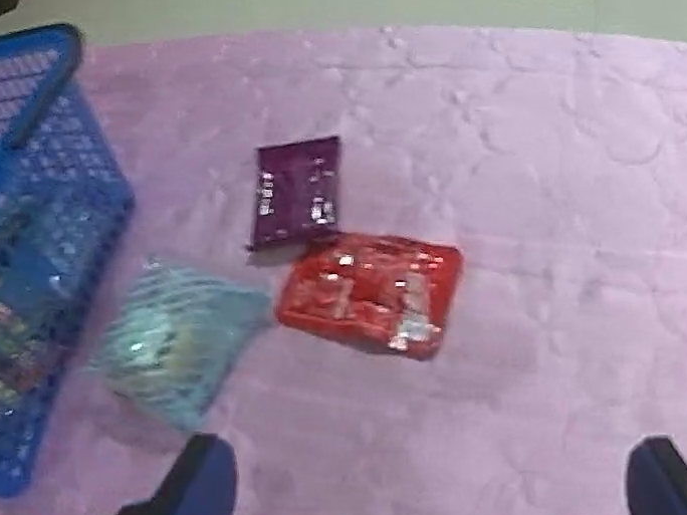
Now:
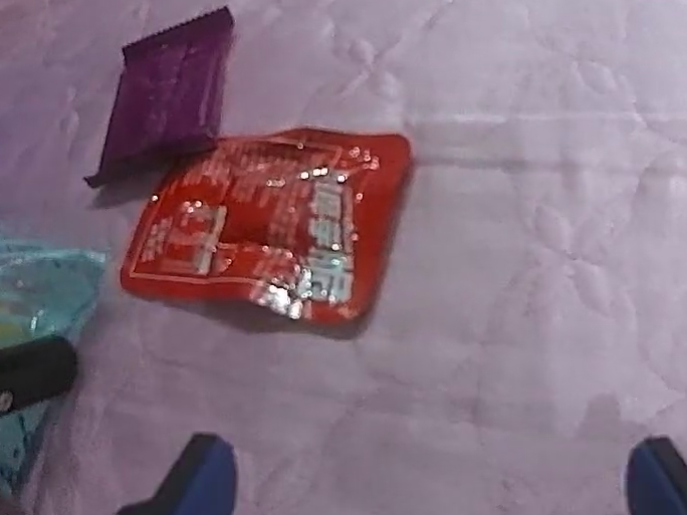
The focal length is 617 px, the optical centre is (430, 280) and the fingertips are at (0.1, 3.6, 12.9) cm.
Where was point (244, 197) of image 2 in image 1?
[364, 275]
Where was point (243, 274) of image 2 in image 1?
[364, 320]
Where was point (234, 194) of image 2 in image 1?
[357, 272]
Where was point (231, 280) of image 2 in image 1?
[355, 323]
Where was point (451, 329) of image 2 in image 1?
[485, 366]
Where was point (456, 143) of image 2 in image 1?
[488, 255]
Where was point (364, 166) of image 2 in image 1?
[434, 264]
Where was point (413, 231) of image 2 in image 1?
[463, 305]
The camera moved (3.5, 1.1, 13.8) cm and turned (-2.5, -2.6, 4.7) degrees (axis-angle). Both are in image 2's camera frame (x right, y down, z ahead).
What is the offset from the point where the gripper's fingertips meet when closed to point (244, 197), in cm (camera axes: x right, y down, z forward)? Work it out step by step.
Same point in image 1: (364, 275)
Lens distortion: small
Corrected for the turn = (364, 275) rotated by (2.5, 2.6, -4.7) degrees = (391, 252)
Disparity in x = 391 - 244 = 147 px
Pixels from centre = 391 - 430 = -39 px
Depth = (focal length × move right - pixels from centre × move ahead) / disparity = (617 × 3.5 - (-39) × 13.8) / 147 = (2159.5 - (-538.2)) / 147 = 2697.7 / 147 = 18.4 cm
Right of the camera ≈ -5.8 cm
Down from the camera ≈ -2.6 cm
From the fingertips = (right, down, depth) - fingertips = (-5.8, -2.6, 18.4) - (0.1, 3.6, 12.9) = (-5.9, -6.2, 5.5) cm
Between the fingers? no
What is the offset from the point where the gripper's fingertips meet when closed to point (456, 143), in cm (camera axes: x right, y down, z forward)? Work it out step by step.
Same point in image 1: (488, 255)
Lens distortion: small
Corrected for the turn = (488, 255) rotated by (2.5, 2.6, -4.7) degrees = (513, 222)
Disparity in y = 222 - 143 = 79 px
Pixels from centre = 222 - 280 = -58 px
Depth = (focal length × move down - pixels from centre × move ahead) / disparity = (617 × 1.1 - (-58) × 13.8) / 79 = (678.7 - (-800.4)) / 79 = 1479.1 / 79 = 18.7 cm
Right of the camera = (x - centre x) × depth / focal length = (456 - 430) × 18.7 / 617 = 0.8 cm
Down from the camera = (y - centre y) × depth / focal length = (143 - 280) × 18.7 / 617 = -4.2 cm
From the fingertips = (right, down, depth) - fingertips = (0.8, -4.2, 18.7) - (0.1, 3.6, 12.9) = (0.7, -7.8, 5.8) cm
Between the fingers? no
